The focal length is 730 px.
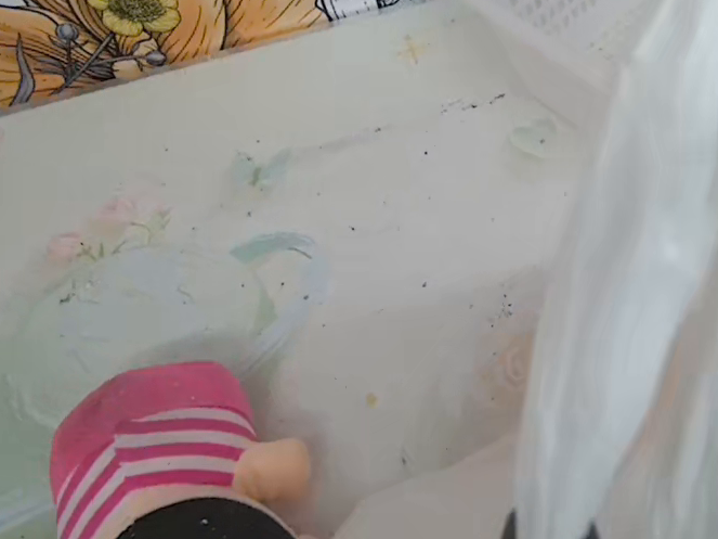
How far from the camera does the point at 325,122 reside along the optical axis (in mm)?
557

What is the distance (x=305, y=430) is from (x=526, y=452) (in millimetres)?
359

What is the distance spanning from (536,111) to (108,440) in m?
0.315

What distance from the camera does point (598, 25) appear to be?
528 millimetres

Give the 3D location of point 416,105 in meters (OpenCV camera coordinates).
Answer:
(0.043, -0.114, 0.543)

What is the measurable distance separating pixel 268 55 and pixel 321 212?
165 millimetres

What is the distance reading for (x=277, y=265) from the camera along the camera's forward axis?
501 millimetres

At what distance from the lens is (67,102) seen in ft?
2.078

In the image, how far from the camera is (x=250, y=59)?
613mm

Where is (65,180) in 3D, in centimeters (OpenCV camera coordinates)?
(-19.8, -6.5, 58.9)

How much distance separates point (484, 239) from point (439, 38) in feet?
0.622

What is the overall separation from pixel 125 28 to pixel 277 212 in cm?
22.4

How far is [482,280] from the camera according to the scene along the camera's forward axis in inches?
17.78

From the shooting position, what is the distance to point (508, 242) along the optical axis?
461mm

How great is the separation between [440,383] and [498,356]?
0.115 ft

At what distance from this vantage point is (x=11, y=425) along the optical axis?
19.36 inches

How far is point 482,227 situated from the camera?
471 mm

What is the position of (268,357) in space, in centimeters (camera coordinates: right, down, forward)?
(-4.7, 4.4, 46.7)
